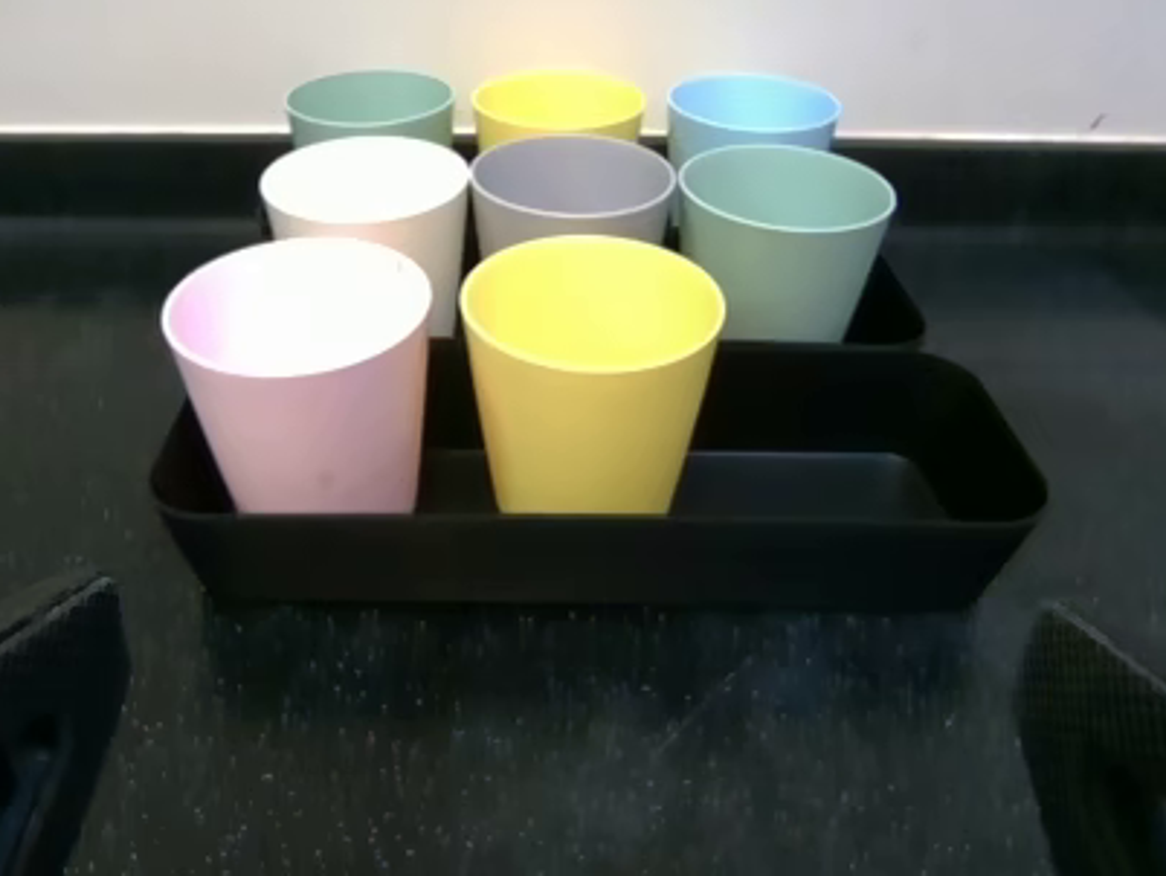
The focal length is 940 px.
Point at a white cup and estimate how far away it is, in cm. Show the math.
Location: (366, 210)
Edges: (266, 219), (462, 241)
Size in the image = √((462 - 266)² + (241 - 219)²) = 197 px
True size ≈ 6.6 cm
Distance from the camera = focal length · true size / size in the image = 940 · 6.6 / 197 = 31.5 cm
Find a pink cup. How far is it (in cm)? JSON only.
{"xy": [303, 375], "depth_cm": 23.7}
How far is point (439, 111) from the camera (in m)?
0.39
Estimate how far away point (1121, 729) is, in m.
0.07
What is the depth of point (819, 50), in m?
0.46
